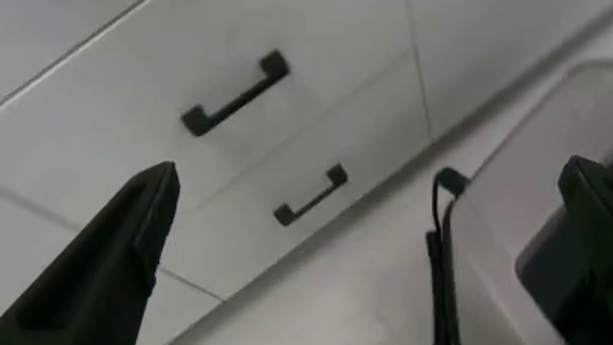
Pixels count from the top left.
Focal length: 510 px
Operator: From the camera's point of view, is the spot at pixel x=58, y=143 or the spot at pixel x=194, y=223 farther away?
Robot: spot at pixel x=194, y=223
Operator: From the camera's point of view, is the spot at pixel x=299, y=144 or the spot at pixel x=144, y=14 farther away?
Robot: spot at pixel x=299, y=144
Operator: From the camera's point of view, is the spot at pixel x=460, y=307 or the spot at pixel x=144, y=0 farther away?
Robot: spot at pixel x=460, y=307
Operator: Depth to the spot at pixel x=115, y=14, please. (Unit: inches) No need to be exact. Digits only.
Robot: 14
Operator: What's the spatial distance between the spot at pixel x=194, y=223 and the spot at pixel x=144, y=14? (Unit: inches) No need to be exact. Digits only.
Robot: 9
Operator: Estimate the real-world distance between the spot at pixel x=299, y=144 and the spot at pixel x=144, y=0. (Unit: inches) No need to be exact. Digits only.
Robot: 9
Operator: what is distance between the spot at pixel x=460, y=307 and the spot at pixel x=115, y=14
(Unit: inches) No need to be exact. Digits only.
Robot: 16
